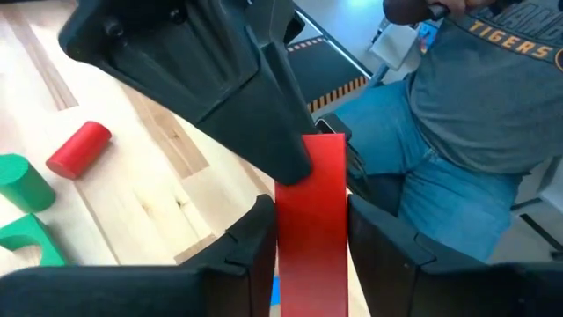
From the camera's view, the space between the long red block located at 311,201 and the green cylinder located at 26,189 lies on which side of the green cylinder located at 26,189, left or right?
right
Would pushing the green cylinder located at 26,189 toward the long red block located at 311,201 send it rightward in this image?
yes
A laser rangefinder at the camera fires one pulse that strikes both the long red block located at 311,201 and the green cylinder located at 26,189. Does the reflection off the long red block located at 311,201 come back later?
no
